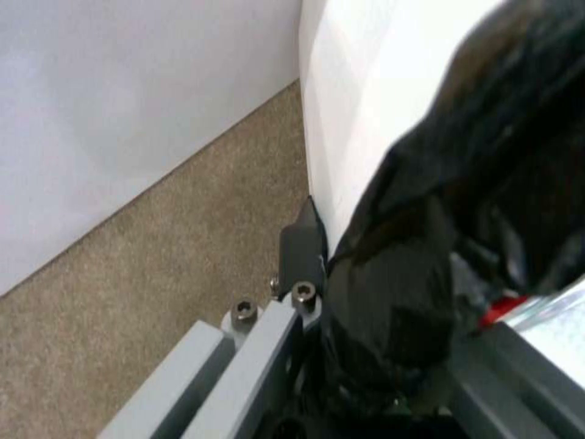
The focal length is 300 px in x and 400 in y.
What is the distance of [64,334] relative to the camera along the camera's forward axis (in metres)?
0.280

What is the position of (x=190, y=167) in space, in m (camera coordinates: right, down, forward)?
(-0.115, -0.043, 0.334)

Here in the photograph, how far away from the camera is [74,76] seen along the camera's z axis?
0.156m

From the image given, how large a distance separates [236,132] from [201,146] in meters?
0.051

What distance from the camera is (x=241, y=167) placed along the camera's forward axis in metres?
0.345

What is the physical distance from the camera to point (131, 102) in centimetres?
19.6

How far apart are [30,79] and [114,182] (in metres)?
0.111

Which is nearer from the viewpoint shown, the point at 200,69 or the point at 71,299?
the point at 200,69

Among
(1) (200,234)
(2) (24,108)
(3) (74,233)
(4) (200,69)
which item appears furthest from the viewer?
(1) (200,234)

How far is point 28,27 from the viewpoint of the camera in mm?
127

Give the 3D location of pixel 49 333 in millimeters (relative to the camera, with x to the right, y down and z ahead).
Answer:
(-230, 81, 278)

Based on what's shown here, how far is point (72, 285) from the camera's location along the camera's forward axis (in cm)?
28.9

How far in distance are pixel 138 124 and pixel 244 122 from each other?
15.4cm

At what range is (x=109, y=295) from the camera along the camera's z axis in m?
0.295

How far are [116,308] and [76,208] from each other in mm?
94

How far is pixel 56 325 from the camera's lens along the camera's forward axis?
0.280 metres

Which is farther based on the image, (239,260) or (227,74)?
(239,260)

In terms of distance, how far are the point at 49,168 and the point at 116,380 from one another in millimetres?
168

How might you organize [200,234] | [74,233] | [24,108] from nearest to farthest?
[24,108] → [74,233] → [200,234]

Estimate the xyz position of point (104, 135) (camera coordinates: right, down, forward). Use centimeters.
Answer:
(-12.7, -4.2, 19.9)

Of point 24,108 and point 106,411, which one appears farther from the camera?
point 106,411

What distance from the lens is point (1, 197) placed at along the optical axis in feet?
0.588

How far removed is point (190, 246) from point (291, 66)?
0.187 m
